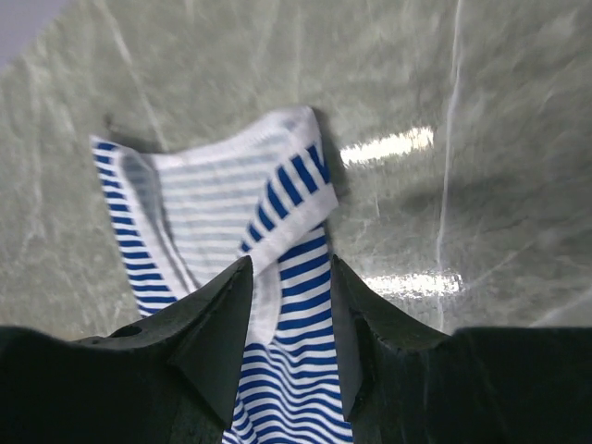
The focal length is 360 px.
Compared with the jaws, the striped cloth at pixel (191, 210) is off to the left.
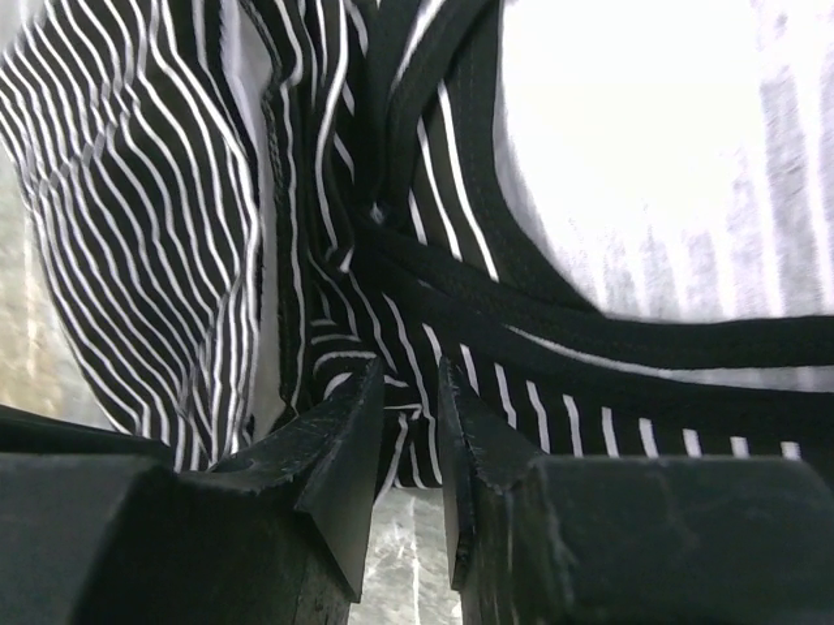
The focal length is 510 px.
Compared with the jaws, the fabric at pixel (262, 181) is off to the left.
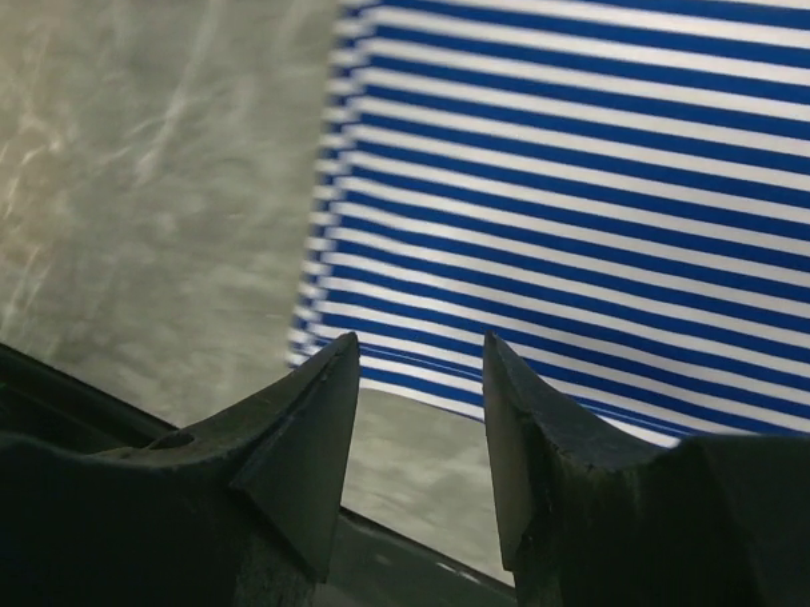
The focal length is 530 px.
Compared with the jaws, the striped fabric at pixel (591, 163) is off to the right.
